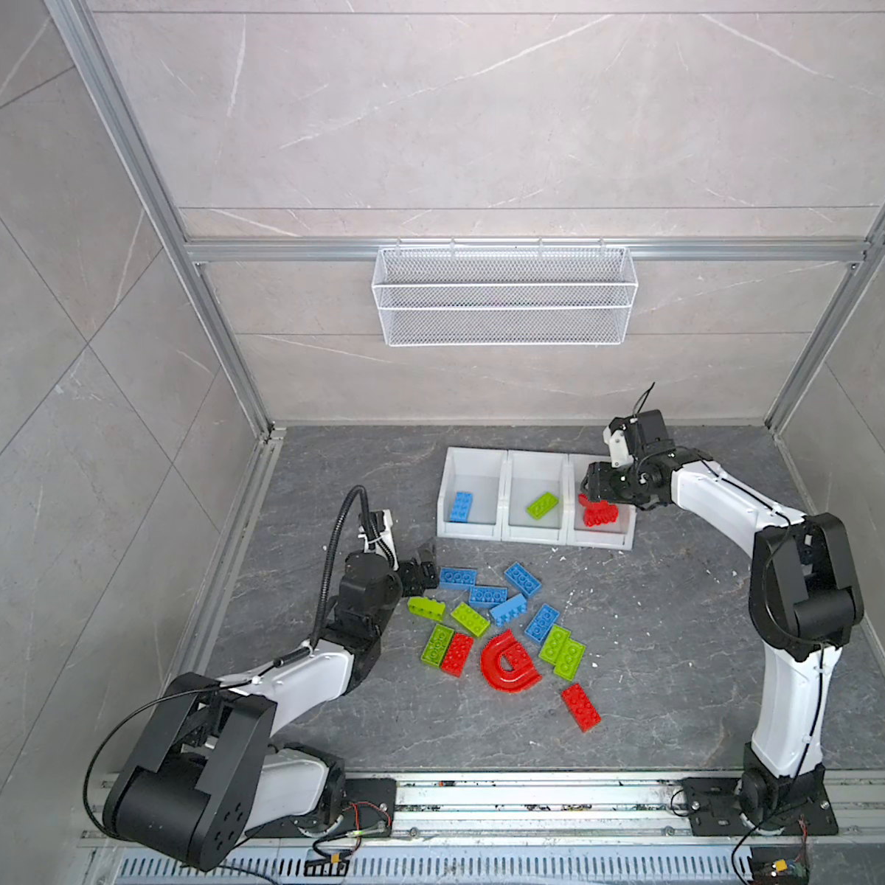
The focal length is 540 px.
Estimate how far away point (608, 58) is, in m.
0.734
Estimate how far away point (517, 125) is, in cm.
79.7
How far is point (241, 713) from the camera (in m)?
0.447
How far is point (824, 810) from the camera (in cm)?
74.7
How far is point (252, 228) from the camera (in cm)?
92.1
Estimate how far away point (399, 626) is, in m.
0.926
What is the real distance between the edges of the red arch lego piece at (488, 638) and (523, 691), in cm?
9.9
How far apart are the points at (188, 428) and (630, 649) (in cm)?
88.2
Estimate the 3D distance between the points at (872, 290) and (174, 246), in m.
1.228
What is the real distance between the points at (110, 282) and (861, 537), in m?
1.322
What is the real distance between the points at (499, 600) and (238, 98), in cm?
86.7
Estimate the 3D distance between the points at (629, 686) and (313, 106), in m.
0.999
